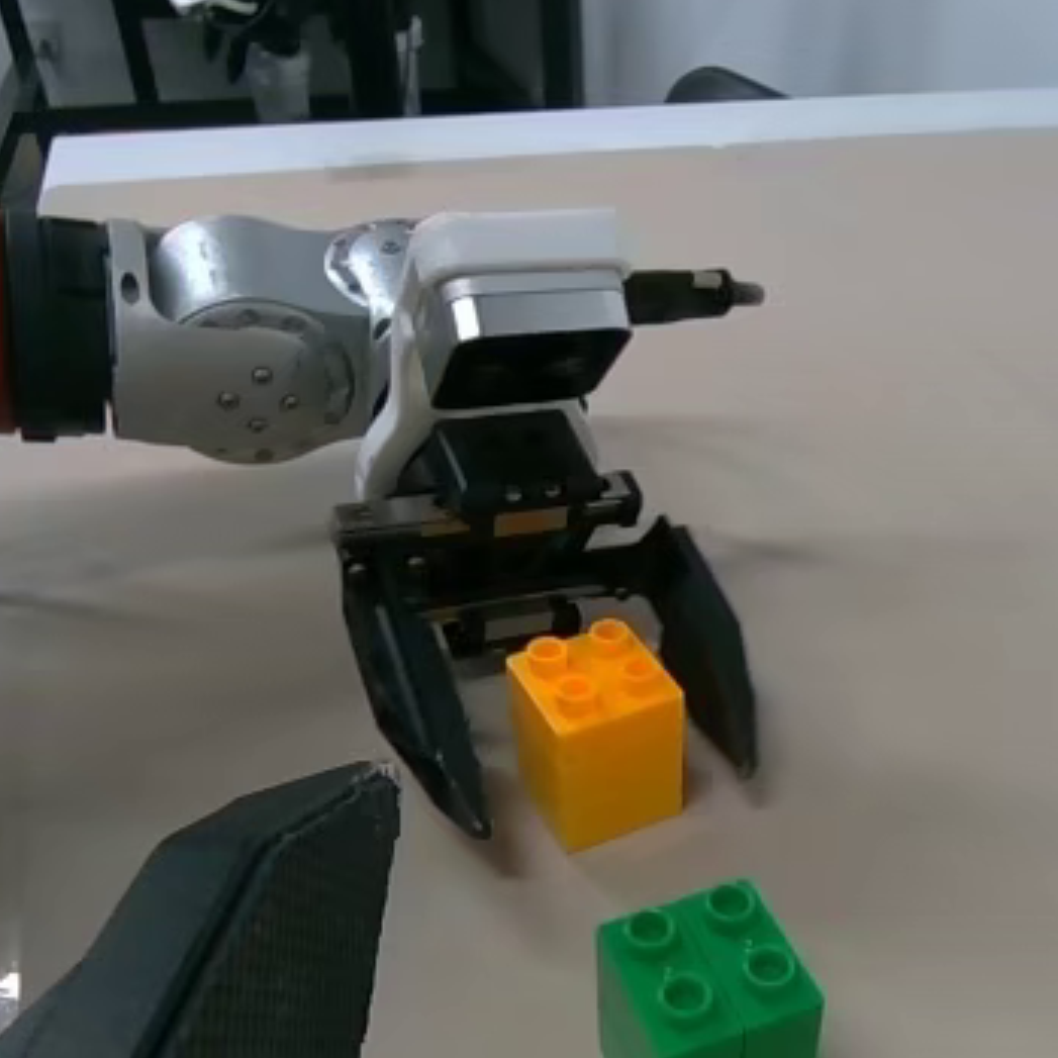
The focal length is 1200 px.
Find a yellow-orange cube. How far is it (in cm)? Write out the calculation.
Pixel: (595, 701)
Edges: (570, 640), (633, 827)
Span in the image = √((633 - 570)² + (827 - 640)²) = 197 px
Physical span ≈ 4.6 cm
Depth = focal length × physical span / span in the image = 1200 × 4.6 / 197 = 28.0 cm
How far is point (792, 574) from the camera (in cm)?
36.9
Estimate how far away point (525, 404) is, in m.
0.294
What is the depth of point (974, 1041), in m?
0.240
